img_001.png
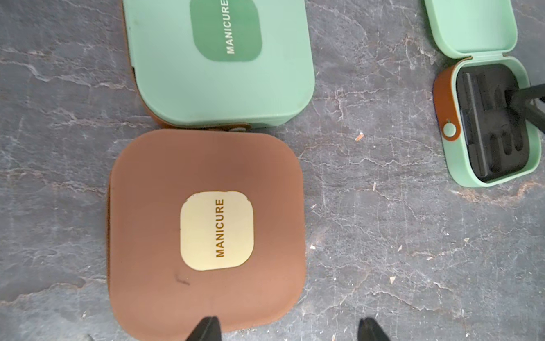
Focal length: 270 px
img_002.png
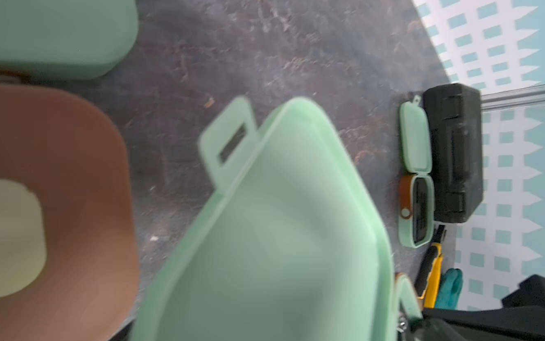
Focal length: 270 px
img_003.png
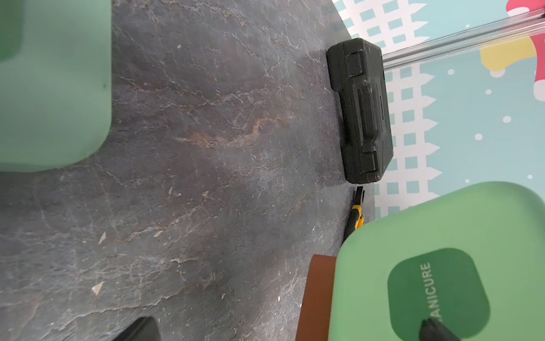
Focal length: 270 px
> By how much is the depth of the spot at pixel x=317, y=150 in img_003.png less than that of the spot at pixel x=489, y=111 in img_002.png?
0.324 metres
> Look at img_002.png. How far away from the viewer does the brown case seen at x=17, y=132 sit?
roughly 0.107 metres
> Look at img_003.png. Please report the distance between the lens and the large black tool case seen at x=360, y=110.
roughly 0.480 metres
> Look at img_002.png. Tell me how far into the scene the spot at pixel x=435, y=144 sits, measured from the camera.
roughly 0.490 metres
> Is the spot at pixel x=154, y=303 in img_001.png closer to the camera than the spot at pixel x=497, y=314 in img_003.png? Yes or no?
no
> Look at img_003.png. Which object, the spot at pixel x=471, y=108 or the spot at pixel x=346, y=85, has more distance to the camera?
the spot at pixel x=471, y=108
